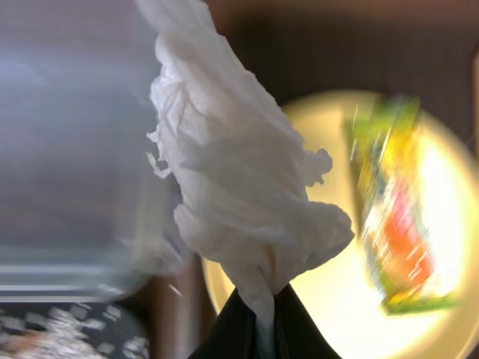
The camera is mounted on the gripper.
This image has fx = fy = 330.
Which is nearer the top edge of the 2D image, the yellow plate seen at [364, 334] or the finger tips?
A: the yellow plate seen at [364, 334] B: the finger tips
B
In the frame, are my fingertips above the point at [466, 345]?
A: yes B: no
A
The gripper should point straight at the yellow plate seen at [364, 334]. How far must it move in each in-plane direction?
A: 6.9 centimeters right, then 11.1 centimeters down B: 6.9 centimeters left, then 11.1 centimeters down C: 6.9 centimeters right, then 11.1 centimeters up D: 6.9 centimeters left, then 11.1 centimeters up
A
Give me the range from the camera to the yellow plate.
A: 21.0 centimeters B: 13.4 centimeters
A
